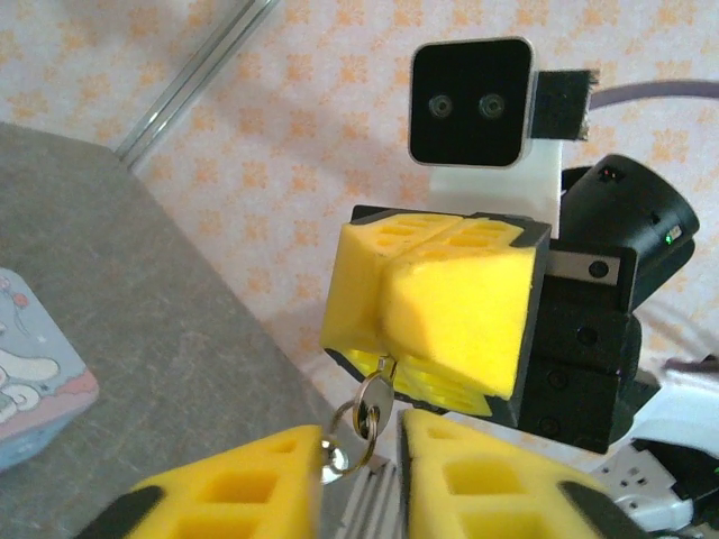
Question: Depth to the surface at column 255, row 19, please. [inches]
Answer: 29.5

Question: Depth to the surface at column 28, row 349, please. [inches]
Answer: 12.1

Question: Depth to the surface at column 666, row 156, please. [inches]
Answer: 25.2

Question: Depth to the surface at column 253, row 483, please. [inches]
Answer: 2.5

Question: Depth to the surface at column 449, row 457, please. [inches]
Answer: 2.5

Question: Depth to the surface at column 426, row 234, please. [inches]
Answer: 4.4

